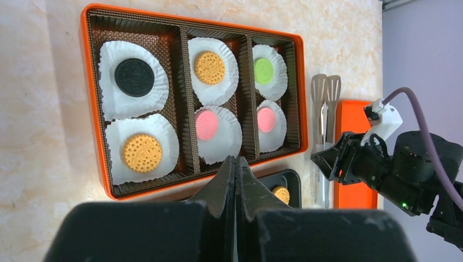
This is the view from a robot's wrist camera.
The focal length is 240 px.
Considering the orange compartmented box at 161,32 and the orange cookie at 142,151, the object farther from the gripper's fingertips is the orange compartmented box.
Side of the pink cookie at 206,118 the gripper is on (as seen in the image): right
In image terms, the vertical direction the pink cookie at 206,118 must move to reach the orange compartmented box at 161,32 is up.
